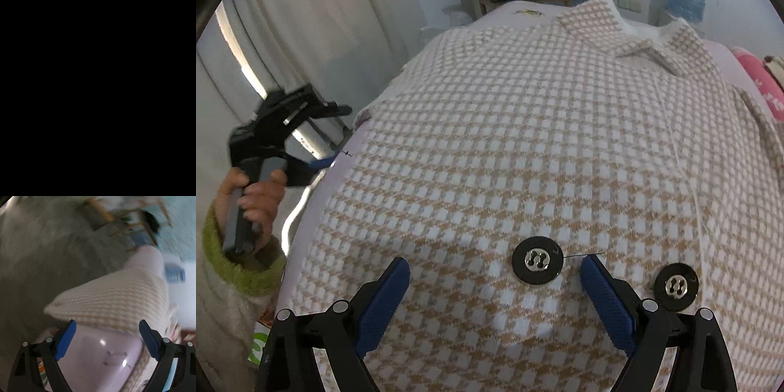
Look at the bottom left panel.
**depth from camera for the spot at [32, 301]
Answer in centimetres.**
37.6 centimetres

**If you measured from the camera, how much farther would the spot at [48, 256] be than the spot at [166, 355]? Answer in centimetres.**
41.1 centimetres

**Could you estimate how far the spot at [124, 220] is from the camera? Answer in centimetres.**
107.7 centimetres

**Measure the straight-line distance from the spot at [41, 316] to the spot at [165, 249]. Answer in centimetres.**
179.5 centimetres

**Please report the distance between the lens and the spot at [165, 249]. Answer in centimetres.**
111.0 centimetres

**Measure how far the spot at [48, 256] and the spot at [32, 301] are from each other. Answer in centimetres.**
26.6 centimetres

